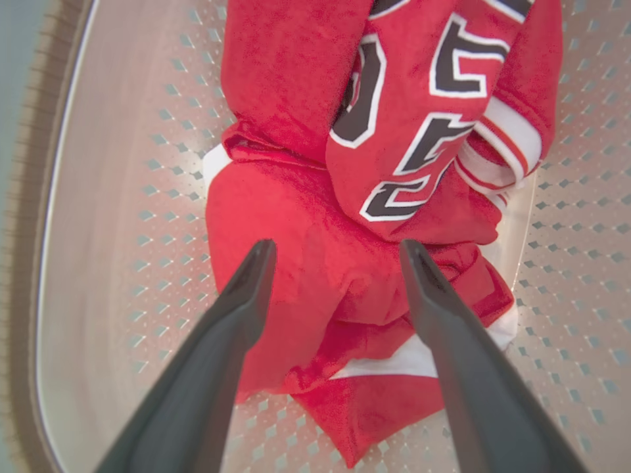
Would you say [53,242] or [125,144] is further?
[125,144]

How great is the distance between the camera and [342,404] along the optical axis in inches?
6.37

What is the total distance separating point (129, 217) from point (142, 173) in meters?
0.03

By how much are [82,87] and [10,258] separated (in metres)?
0.07

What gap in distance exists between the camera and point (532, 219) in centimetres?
16.8

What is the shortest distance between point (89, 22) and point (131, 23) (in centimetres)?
2.0

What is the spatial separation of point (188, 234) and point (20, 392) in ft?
0.37

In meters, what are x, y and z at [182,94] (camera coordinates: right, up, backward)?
(-0.075, 0.081, -0.185)

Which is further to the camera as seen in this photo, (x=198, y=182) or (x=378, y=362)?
(x=198, y=182)

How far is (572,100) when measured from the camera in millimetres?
133

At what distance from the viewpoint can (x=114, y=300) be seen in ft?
0.57

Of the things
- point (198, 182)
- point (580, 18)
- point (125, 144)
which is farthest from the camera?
point (198, 182)

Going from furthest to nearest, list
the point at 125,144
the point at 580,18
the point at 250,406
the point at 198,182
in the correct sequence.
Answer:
the point at 198,182 > the point at 250,406 > the point at 125,144 > the point at 580,18

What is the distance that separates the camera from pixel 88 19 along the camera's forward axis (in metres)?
0.13

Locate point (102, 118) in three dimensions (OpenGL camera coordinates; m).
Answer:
(-0.097, 0.054, -0.151)

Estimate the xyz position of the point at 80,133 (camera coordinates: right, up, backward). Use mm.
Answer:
(-102, 45, -144)

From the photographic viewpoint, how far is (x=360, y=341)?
15.5 centimetres

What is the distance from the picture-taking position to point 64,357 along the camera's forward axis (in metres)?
0.15

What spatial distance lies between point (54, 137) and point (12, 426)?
114mm

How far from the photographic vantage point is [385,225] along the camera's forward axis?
14.3 cm

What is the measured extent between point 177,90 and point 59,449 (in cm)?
17.6

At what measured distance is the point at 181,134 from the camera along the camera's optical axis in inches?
7.61
